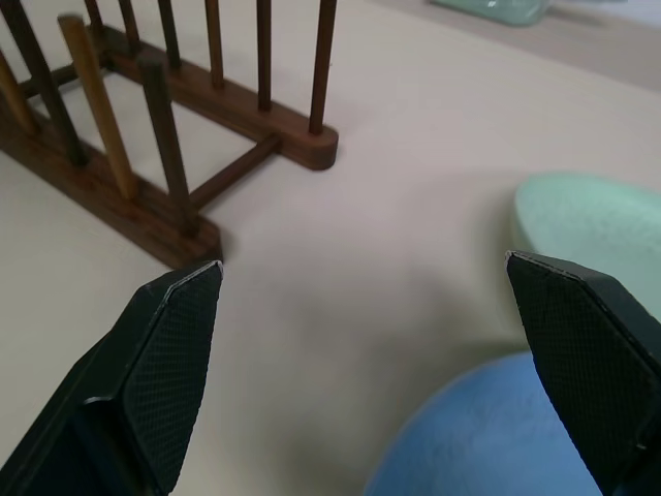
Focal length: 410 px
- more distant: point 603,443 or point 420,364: point 420,364
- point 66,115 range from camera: 20 cm
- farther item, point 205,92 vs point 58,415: point 205,92
